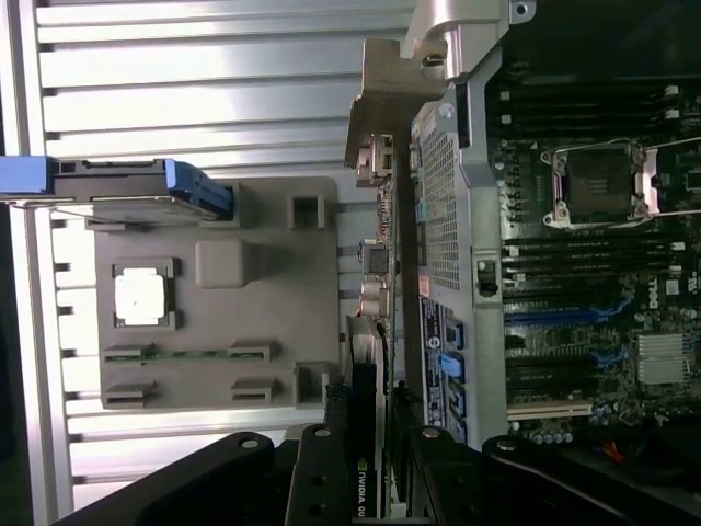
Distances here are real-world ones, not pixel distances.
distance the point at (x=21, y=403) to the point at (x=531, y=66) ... 54.6 cm
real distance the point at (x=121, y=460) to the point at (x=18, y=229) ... 23.6 cm
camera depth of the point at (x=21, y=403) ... 40.4 cm
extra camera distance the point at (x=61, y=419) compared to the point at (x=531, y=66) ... 5.8 cm
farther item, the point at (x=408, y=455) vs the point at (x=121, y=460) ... the point at (x=121, y=460)
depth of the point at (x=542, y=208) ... 38.4 cm
